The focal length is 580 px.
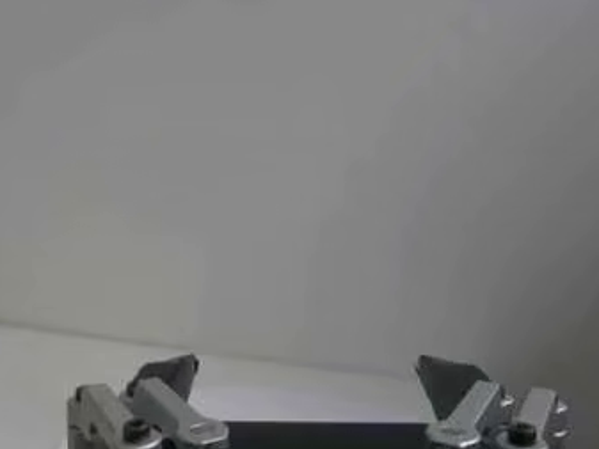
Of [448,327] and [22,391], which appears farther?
[448,327]

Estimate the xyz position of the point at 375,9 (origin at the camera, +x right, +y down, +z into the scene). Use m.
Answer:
(0.083, -0.234, 0.638)

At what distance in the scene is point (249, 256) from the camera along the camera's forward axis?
659 mm

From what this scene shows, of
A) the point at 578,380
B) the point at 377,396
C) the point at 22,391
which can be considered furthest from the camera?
the point at 578,380

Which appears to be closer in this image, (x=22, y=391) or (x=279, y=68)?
(x=22, y=391)

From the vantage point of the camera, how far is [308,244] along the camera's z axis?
664mm

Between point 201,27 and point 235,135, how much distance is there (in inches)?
4.77

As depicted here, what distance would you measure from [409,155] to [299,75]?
15.2 cm

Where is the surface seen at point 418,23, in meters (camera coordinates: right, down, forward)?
(0.130, -0.220, 0.644)

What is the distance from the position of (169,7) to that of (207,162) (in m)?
0.169

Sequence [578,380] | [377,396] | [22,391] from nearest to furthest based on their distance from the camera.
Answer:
1. [22,391]
2. [377,396]
3. [578,380]

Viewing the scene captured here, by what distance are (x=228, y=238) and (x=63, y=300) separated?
199mm

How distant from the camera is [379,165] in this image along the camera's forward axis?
660 millimetres

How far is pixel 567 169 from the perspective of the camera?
2.227ft

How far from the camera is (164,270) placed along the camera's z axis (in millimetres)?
653

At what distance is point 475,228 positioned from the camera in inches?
26.74

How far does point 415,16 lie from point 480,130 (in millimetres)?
146

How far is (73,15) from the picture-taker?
613 mm

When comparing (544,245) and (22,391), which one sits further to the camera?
(544,245)

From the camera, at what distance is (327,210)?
661mm

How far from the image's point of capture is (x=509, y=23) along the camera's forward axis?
2.136 feet

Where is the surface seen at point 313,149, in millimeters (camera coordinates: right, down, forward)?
(15, -83, 652)

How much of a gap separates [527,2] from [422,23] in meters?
0.120
